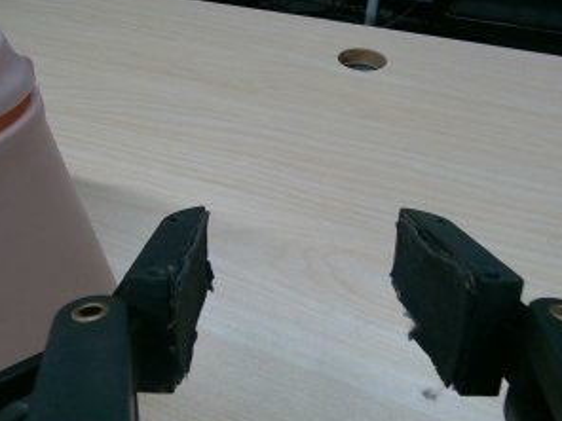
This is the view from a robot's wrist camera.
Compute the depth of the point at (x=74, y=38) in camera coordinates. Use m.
approx. 0.446 m
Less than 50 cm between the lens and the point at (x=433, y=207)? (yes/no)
yes
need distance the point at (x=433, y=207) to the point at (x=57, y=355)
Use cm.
approx. 26.1 cm
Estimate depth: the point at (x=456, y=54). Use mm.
approx. 435 mm
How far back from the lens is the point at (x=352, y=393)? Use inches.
approx. 7.7 in
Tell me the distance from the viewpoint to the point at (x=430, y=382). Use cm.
approx. 20.0 cm
